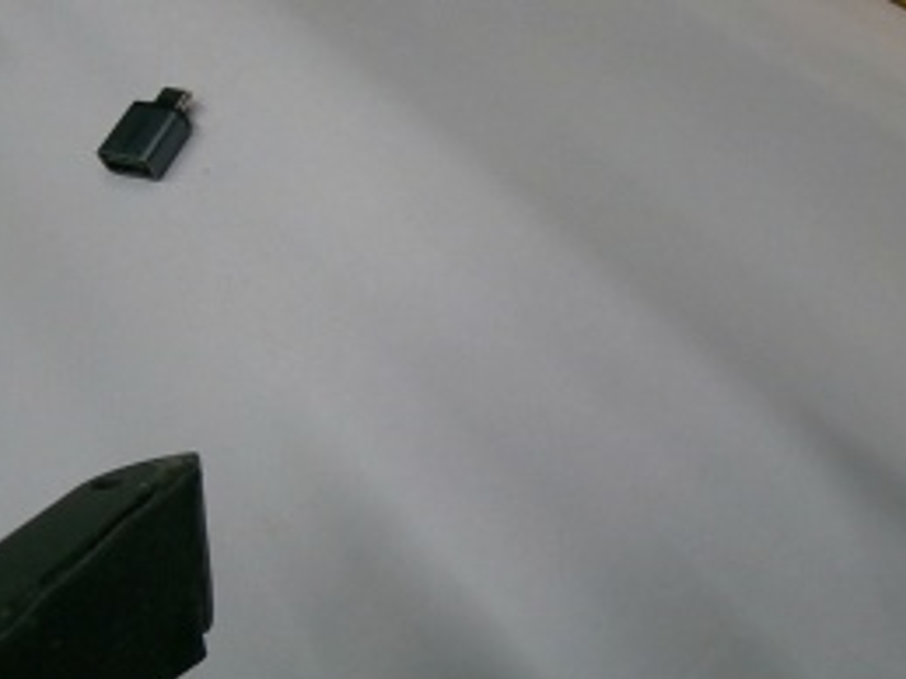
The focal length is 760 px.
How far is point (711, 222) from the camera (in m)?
0.17
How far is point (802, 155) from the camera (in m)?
0.18
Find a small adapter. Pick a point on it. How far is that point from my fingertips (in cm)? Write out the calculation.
Where the fingertips would meet: pixel (562, 464), depth ≈ 11.2 cm
Small adapter: pixel (152, 131), depth ≈ 17.9 cm
Forward = object depth - fingertip depth = 17.9 - 11.2 = 6.7 cm
Right of the fingertips ≈ -9.2 cm
Down from the fingertips ≈ -7.5 cm
Distance = √(forward² + right² + down²) = √(6.7² + (-9.2)² + (-7.5)²) = 13.6 cm
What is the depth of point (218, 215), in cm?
17.6
